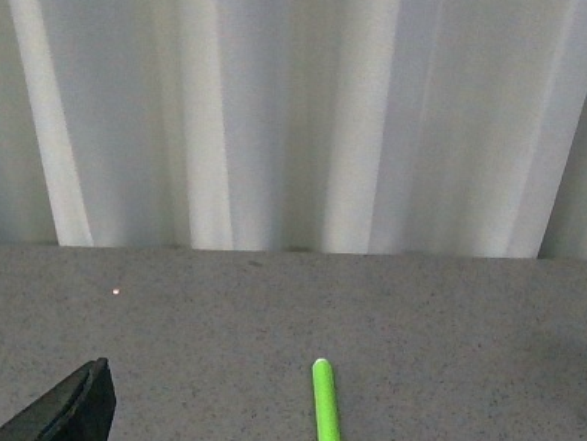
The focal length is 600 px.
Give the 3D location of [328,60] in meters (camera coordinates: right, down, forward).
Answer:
(0.034, -0.153, 0.584)

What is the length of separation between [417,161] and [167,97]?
0.885 ft

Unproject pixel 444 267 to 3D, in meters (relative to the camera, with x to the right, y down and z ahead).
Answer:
(0.163, 0.051, 0.639)

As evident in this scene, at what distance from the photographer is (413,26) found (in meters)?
0.539

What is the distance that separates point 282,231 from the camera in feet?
2.220

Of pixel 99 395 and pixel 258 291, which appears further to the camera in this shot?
pixel 258 291

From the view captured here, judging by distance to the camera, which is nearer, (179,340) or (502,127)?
(179,340)

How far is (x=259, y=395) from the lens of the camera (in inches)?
18.01

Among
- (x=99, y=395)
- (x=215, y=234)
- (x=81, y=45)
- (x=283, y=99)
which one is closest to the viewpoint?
(x=99, y=395)

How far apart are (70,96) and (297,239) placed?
284 mm

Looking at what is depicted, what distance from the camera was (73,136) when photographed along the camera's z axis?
22.69 inches

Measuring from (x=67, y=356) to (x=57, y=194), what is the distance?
7.78 inches

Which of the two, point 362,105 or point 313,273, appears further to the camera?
point 313,273

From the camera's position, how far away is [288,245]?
691 millimetres

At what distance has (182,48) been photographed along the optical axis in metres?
0.557

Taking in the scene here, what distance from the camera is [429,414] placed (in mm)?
446

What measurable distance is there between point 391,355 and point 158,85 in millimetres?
351

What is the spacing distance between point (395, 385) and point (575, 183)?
34.5 cm

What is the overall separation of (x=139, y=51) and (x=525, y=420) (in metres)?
0.477

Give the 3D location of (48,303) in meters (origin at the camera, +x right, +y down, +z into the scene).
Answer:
(-0.232, 0.079, 0.557)

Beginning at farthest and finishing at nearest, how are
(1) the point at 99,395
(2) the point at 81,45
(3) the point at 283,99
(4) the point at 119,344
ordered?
(3) the point at 283,99 > (2) the point at 81,45 > (4) the point at 119,344 > (1) the point at 99,395

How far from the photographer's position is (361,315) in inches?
21.92

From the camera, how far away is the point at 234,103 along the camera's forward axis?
0.564 metres
